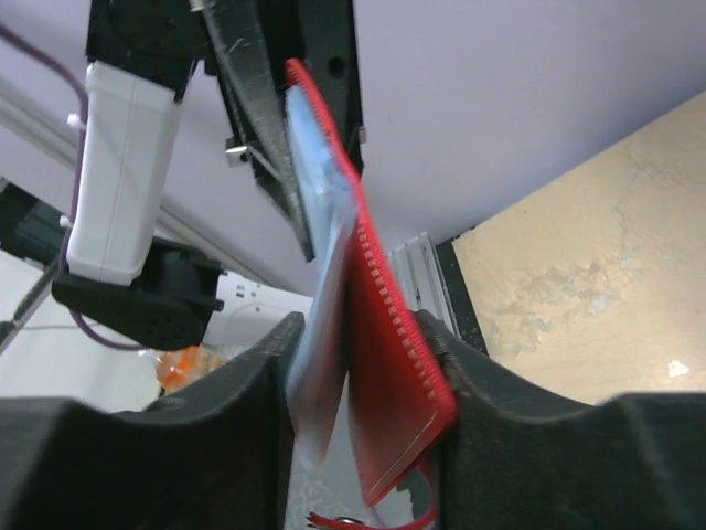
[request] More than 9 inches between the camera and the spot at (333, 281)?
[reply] No
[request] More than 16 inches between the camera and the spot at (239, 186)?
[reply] Yes
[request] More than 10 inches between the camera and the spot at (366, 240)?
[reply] No
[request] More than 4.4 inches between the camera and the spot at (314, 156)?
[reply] Yes
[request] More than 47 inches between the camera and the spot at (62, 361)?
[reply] Yes
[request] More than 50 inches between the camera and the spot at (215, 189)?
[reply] No
